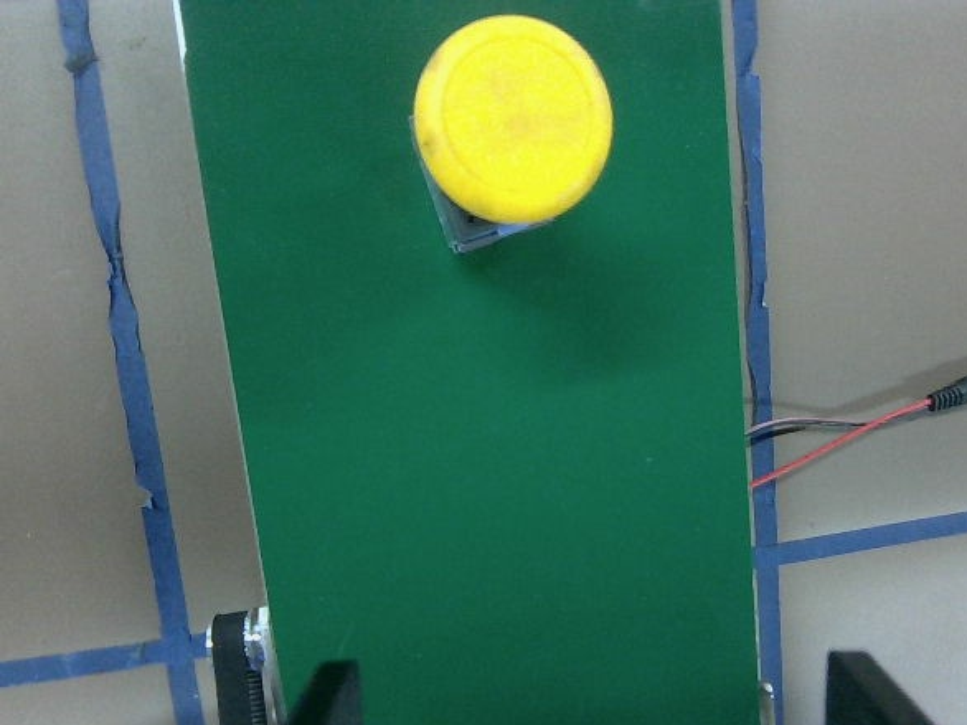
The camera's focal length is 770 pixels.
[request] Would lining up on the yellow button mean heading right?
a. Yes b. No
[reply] b
